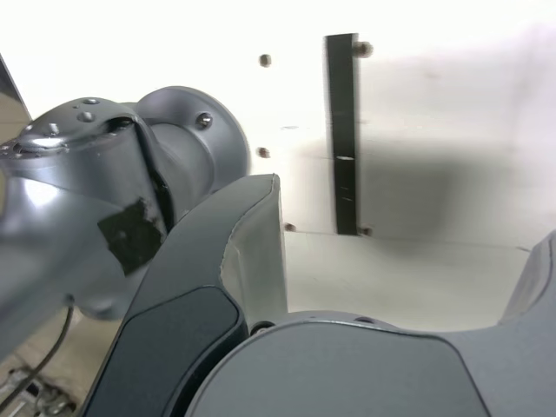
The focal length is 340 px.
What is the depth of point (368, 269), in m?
0.293
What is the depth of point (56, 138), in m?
0.155
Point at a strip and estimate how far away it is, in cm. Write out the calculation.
Pixel: (343, 130)
Endpoints: (340, 35), (345, 234)
Span in pixels = sqrt((345 - 340)^2 + (234 - 35)^2) = 199 px
Actual span: about 14.7 cm
Distance from the camera = focal length * actual span / span in pixels = 340 * 14.7 / 199 = 25.1 cm
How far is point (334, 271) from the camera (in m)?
0.305
